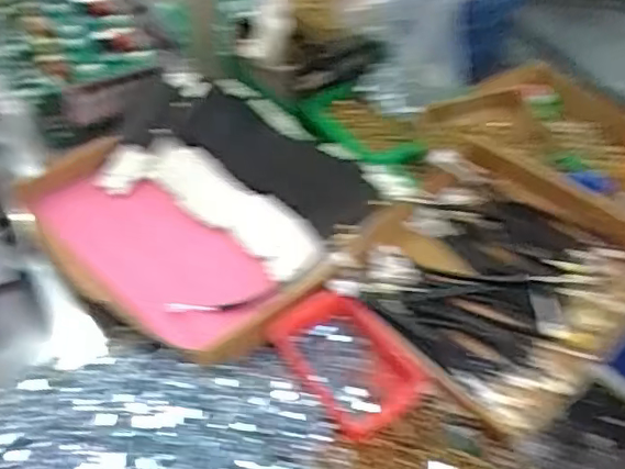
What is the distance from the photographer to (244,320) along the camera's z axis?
733mm

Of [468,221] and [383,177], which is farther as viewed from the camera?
[383,177]

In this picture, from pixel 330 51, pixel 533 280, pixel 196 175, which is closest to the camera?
pixel 533 280

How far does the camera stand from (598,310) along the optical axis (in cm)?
67.0

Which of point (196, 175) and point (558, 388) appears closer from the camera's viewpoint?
point (558, 388)

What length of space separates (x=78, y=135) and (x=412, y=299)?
66.0cm

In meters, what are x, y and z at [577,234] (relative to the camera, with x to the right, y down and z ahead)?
(0.307, 0.000, 0.724)

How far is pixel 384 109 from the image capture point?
1.059 metres

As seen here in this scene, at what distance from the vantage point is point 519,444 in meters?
0.656

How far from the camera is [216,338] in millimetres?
711

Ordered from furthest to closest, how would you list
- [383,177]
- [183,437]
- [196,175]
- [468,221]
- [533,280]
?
[196,175] > [383,177] > [468,221] > [533,280] > [183,437]

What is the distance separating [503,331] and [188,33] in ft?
3.039

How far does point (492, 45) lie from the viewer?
1230 millimetres

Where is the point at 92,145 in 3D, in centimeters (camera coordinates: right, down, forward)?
(-37.4, -15.2, 105.1)

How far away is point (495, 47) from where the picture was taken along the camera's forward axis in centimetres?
123.3

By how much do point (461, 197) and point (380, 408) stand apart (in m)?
0.306

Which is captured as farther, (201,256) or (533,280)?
(201,256)

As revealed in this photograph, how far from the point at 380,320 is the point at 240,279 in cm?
20.4

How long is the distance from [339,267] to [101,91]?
0.563 m

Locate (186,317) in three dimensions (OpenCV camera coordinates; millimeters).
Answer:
(-153, 101, 749)

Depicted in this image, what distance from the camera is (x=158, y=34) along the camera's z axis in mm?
1214

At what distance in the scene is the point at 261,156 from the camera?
39.89 inches

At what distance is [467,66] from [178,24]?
618 millimetres
